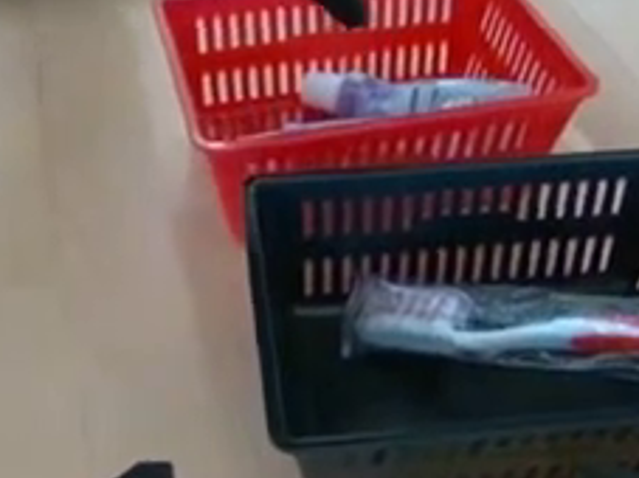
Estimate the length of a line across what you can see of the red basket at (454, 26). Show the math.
Actual span ≈ 15.8 cm
Edge pixels: (188, 121), (544, 22)
Span in the image = √((544 − 188)² + (121 − 22)²) = 370 px
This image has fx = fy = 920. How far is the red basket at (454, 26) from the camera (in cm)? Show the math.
Distance = focal length × actual span ÷ span in the image = 920 × 15.8 ÷ 370 = 39.3 cm
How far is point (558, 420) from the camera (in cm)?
24.6
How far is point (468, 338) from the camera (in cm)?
29.4
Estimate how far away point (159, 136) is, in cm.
41.3
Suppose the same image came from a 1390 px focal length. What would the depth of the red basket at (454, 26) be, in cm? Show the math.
Distance = focal length × actual span ÷ span in the image = 1390 × 15.8 ÷ 370 = 59.4 cm
